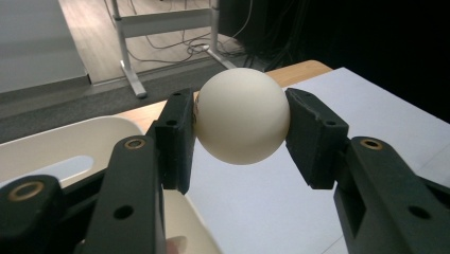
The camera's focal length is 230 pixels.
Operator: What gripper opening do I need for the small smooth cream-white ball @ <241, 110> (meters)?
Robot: Around 0.043m.
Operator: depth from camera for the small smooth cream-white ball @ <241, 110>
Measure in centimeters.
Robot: Around 10.0cm.
